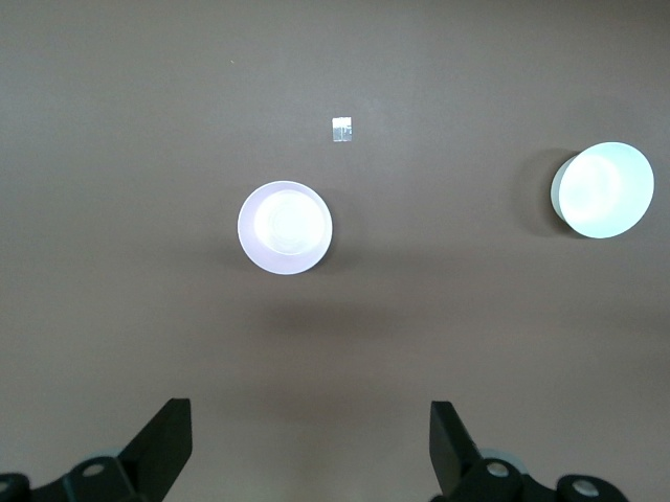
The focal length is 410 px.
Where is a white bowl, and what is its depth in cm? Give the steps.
Position in the image: (603, 188)
Opposite edges: (561, 217), (649, 164)
Span in pixels = √((649 − 561)² + (217 − 164)²) = 103 px
Physical span ≈ 12.1 cm
Distance from the camera = focal length × physical span / span in pixels = 410 × 12.1 / 103 = 48.2 cm
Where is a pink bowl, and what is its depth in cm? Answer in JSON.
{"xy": [284, 226], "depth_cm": 54.2}
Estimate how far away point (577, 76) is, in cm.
50.7
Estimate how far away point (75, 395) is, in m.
0.592
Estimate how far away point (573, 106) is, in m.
0.515
